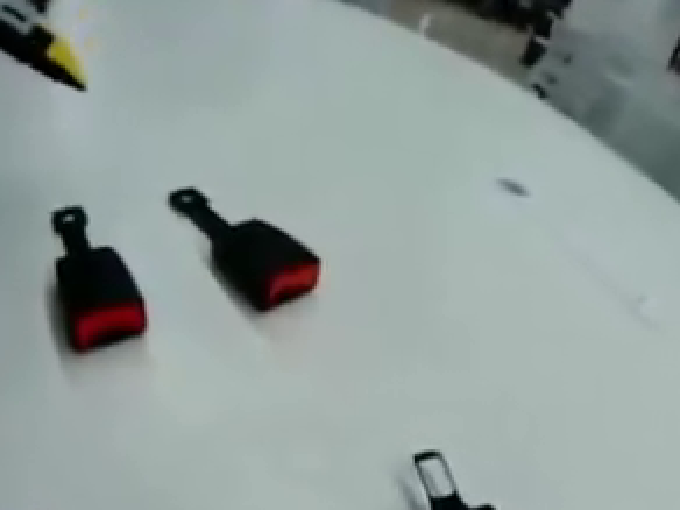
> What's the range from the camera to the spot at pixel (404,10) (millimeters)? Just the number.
4651
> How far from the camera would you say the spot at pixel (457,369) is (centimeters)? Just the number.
33
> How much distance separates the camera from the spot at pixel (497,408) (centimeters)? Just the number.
31
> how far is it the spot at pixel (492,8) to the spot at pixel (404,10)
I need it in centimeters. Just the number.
116
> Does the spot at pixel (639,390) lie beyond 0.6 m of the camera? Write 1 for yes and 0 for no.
0
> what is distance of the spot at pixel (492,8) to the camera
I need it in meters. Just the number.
4.97
